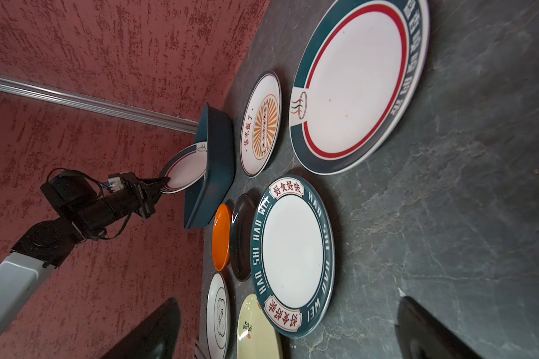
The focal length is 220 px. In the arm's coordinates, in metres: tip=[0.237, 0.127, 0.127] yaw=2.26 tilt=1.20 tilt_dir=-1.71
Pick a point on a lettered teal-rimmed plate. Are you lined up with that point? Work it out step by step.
Lettered teal-rimmed plate: at (292, 253)
Spot straight below the gripper: (432, 290)
Gap right in the image ≈ -0.166 m
Gap up in the image ≈ 0.024 m
Image right, in the arm's axes = (cos(yaw), sin(yaw)) = (cos(2.26), sin(2.26)) = (-0.636, 0.772)
Image up, in the arm's axes = (-sin(yaw), cos(yaw)) = (-0.772, -0.636)
Move = gap right * image right + gap up * image up = -0.166 * (-0.636, 0.772) + 0.024 * (-0.772, -0.636) = (0.087, -0.143) m
Target = tip + move = (0.237, 0.127) + (0.087, -0.143) = (0.324, -0.016) m
Distance to move = sqrt(0.087^2 + (-0.143)^2) = 0.167 m
Lined up (within 0.02 m)? 0.167 >= 0.02, so no
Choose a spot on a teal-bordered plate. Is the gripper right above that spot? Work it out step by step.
Teal-bordered plate: at (358, 74)
Spot straight below the gripper: (432, 290)
Gap right in the image ≈ -0.032 m
Gap up in the image ≈ 0.187 m
Image right, in the arm's axes = (cos(yaw), sin(yaw)) = (cos(2.26), sin(2.26)) = (-0.636, 0.772)
Image up, in the arm's axes = (-sin(yaw), cos(yaw)) = (-0.772, -0.636)
Move = gap right * image right + gap up * image up = -0.032 * (-0.636, 0.772) + 0.187 * (-0.772, -0.636) = (-0.124, -0.144) m
Target = tip + move = (0.237, 0.127) + (-0.124, -0.144) = (0.113, -0.017) m
Distance to move = sqrt((-0.124)^2 + (-0.144)^2) = 0.190 m
Lined up (within 0.02 m)? 0.190 >= 0.02, so no
